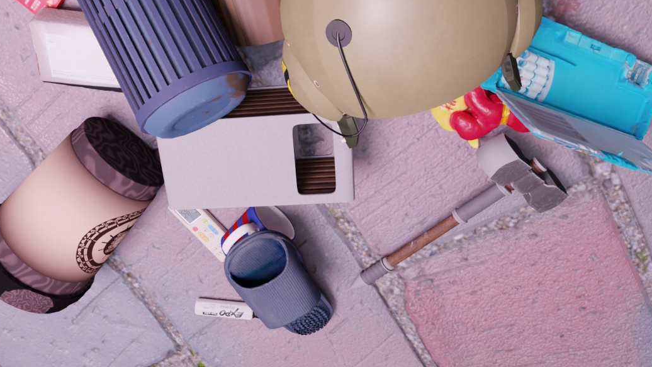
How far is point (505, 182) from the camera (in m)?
0.763
